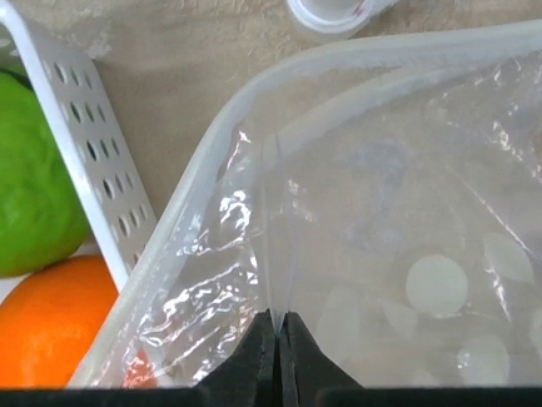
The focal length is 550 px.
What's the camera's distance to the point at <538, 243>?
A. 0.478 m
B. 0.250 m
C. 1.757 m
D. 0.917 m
B
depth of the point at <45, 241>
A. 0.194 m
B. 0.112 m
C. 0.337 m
A
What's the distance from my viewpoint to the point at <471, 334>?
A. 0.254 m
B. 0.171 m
A
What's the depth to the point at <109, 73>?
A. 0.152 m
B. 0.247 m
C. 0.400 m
B
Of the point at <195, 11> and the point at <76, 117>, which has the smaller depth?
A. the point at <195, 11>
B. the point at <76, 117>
B
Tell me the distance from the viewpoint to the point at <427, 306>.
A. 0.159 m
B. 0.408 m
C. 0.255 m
C
